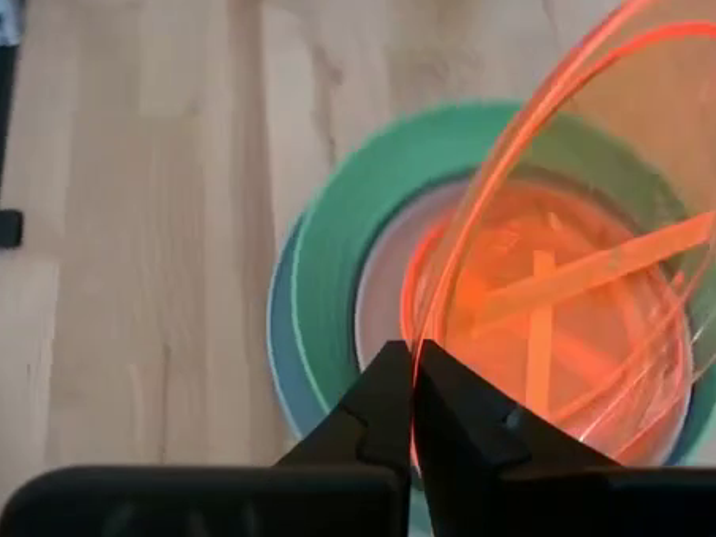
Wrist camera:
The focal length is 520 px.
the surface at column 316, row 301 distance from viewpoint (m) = 0.28
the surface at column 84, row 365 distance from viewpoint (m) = 0.31
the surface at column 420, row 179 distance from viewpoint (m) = 0.30
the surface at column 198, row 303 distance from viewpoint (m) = 0.33
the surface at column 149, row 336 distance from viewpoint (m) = 0.32
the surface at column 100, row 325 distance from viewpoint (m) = 0.32
